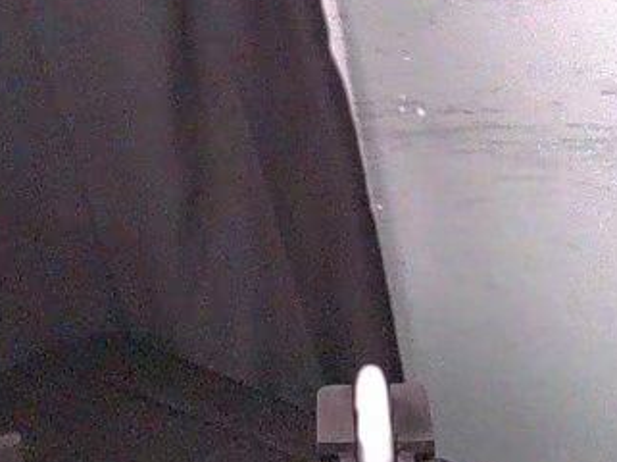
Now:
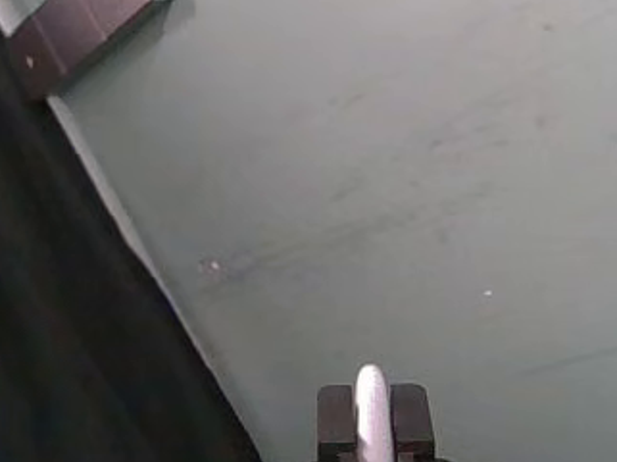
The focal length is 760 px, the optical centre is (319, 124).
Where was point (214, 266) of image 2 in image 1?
[419, 112]
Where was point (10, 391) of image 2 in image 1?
[172, 163]
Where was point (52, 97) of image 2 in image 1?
out of view
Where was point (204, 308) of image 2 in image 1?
[390, 152]
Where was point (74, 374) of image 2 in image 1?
[237, 169]
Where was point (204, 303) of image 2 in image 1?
[392, 146]
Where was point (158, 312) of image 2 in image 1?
[341, 138]
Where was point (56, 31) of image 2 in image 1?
out of view
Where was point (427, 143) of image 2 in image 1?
out of view
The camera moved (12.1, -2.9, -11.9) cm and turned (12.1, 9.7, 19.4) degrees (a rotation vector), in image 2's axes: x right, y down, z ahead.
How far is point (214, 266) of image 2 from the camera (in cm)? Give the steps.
Same point in image 1: (419, 112)
Lens distortion: small
Without the rotation = (419, 112) rotated by (-12.1, -9.7, -19.4) degrees = (310, 260)
Parallax in x = 310 − 214 = 96 px
Pixels from centre = 310 − 319 = -9 px
Depth = (focal length × move right − pixels from centre × move ahead) ÷ parallax = (760 × 12.1 − (-9) × (-11.9)) ÷ 96 = (9196 − 107.1) ÷ 96 = 9088.9 ÷ 96 = 94.7 cm
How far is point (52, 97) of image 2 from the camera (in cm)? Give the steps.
Same point in image 1: out of view, so can't triangulate
Depth ≈ 98.2 cm
